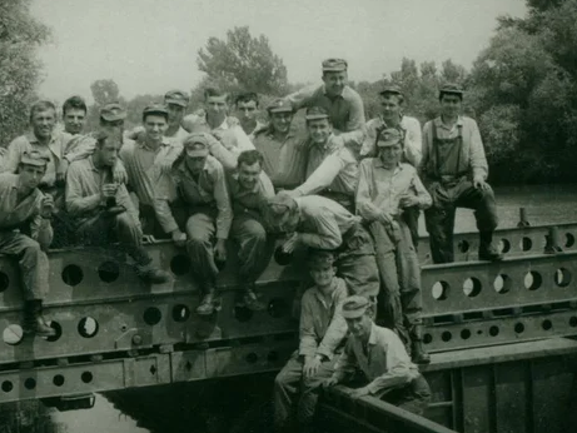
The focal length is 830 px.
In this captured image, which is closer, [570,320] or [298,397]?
[298,397]

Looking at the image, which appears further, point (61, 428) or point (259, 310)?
point (61, 428)

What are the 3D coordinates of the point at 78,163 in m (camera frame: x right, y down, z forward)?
(-1.91, -0.48, 7.50)

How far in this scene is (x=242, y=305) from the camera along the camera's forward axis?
7.93 metres

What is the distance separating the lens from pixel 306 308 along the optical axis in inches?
303

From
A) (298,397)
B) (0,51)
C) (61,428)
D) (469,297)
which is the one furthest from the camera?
(0,51)

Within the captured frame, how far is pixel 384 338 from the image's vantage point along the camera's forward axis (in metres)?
7.11

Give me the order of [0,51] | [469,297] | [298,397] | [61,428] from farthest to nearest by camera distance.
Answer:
[0,51] → [61,428] → [469,297] → [298,397]

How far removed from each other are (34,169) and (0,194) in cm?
35

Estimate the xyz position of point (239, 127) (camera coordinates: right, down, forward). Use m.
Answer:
(-0.50, -0.92, 8.56)

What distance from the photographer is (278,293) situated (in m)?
8.16

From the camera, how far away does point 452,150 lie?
917 centimetres

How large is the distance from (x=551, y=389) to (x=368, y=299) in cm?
250

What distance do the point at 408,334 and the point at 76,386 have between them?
321cm

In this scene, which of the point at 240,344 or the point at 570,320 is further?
the point at 570,320

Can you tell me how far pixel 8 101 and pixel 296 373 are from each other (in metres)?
14.1

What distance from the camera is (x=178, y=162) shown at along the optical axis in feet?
24.9

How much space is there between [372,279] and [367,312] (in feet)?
2.04

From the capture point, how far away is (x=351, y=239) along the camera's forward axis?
7836 mm

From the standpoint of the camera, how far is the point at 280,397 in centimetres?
753

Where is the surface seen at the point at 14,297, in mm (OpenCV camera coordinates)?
(-2384, 702, 7178)

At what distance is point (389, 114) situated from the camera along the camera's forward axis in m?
8.53

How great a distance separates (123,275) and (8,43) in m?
14.4
